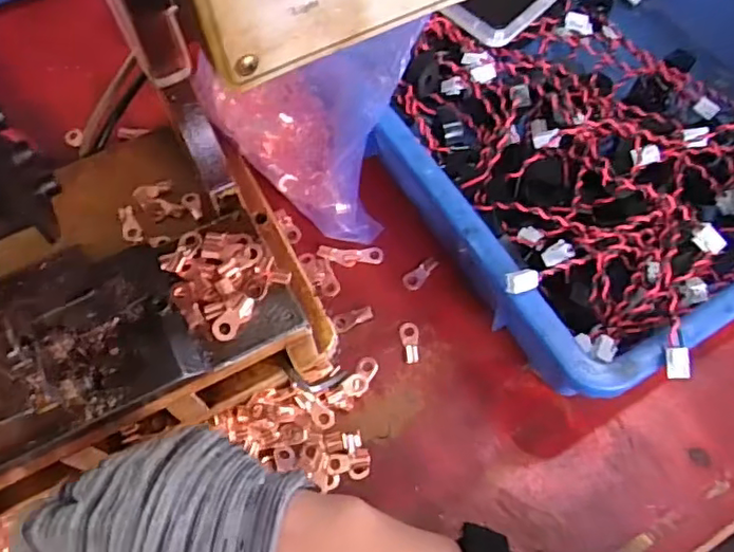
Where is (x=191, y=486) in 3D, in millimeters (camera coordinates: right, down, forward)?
(-70, 85, 252)

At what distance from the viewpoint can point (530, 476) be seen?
0.343m

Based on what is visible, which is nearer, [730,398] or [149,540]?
[149,540]

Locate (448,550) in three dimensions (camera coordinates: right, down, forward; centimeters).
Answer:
(3.5, 11.8, 27.1)

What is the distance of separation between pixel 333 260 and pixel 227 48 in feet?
0.700

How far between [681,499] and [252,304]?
9.74 inches

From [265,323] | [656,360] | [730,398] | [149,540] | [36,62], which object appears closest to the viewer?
[149,540]

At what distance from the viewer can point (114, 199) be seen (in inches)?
16.51

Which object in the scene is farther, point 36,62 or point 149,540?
point 36,62

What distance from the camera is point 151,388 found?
0.298 metres

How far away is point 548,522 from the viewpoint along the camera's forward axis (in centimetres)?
32.8

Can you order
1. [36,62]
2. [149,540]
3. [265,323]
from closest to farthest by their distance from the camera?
[149,540] < [265,323] < [36,62]

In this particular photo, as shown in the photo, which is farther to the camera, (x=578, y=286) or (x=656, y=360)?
(x=578, y=286)

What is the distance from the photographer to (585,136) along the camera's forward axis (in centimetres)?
38.9

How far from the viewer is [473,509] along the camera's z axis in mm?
333

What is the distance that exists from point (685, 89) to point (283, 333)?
12.59 inches

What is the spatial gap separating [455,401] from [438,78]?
21.6cm

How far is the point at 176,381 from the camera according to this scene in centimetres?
30.1

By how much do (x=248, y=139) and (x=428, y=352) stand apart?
180 mm

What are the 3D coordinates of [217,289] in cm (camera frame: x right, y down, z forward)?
(-7.8, 0.7, 32.8)

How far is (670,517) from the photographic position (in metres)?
0.330

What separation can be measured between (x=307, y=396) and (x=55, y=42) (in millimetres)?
361

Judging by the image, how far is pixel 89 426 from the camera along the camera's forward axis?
0.294m
